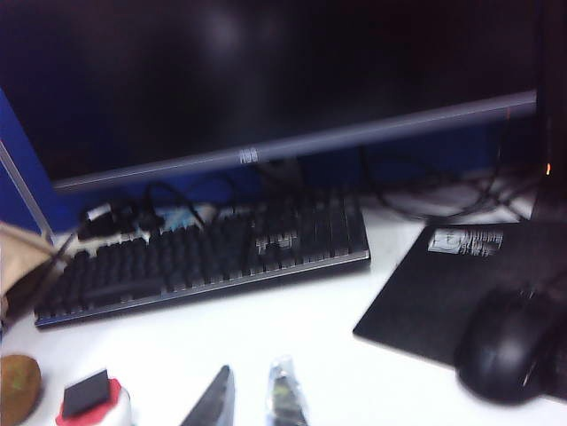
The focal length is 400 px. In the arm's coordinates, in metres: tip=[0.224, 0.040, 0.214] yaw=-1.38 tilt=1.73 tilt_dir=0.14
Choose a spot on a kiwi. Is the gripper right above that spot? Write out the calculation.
Kiwi: at (18, 386)
Going straight down, the gripper lands: below the image
Offset right in the image ≈ -0.300 m
Offset up in the image ≈ 0.212 m
Image right, in the arm's axes = (cos(yaw), sin(yaw)) = (cos(-1.38), sin(-1.38)) = (0.190, -0.982)
Image up, in the arm's axes = (-sin(yaw), cos(yaw)) = (0.982, 0.190)
Move = offset right × image right + offset up × image up = -0.300 × (0.190, -0.982) + 0.212 × (0.982, 0.190) = (0.151, 0.335) m
Goal = tip + move = (0.224, 0.040) + (0.151, 0.335) = (0.375, 0.375) m
Distance to move = √(0.151² + 0.335²) = 0.367 m
Lined up (within 0.02 m)? 0.367 ≥ 0.02, so no
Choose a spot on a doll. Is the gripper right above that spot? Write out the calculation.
Doll: at (93, 402)
Going straight down, the gripper lands: below the image
Offset right in the image ≈ -0.186 m
Offset up in the image ≈ 0.156 m
Image right, in the arm's axes = (cos(yaw), sin(yaw)) = (cos(-1.38), sin(-1.38)) = (0.190, -0.982)
Image up, in the arm's axes = (-sin(yaw), cos(yaw)) = (0.982, 0.190)
Move = offset right × image right + offset up × image up = -0.186 × (0.190, -0.982) + 0.156 × (0.982, 0.190) = (0.118, 0.212) m
Goal = tip + move = (0.224, 0.040) + (0.118, 0.212) = (0.342, 0.252) m
Distance to move = √(0.118² + 0.212²) = 0.243 m
Lined up (within 0.02 m)? 0.243 ≥ 0.02, so no
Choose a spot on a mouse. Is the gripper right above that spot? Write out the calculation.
Mouse: at (505, 356)
Going straight down, the gripper lands: below the image
Offset right in the image ≈ 0.120 m
Offset up in the image ≈ 0.152 m
Image right, in the arm's axes = (cos(yaw), sin(yaw)) = (cos(-1.38), sin(-1.38)) = (0.190, -0.982)
Image up, in the arm's axes = (-sin(yaw), cos(yaw)) = (0.982, 0.190)
Move = offset right × image right + offset up × image up = 0.120 × (0.190, -0.982) + 0.152 × (0.982, 0.190) = (0.172, -0.089) m
Goal = tip + move = (0.224, 0.040) + (0.172, -0.089) = (0.396, -0.049) m
Distance to move = √(0.172² + (-0.089)²) = 0.194 m
Lined up (within 0.02 m)? 0.194 ≥ 0.02, so no
